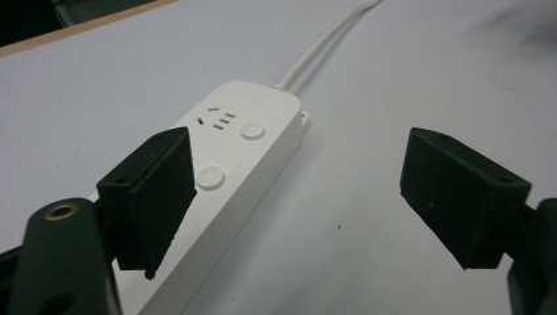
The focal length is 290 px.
> Work out how far pixel (x=460, y=125) is from the camera's viewpoint.
216 mm
> How much larger is the depth of pixel (x=465, y=50) than that of pixel (x=162, y=179)?
216 mm
> camera to pixel (x=141, y=26) distance pls
381 mm
> Depth of pixel (x=100, y=134) minus depth of pixel (x=114, y=198)?
162 mm
> What is the distance between the camera and pixel (x=107, y=189)?
68 mm
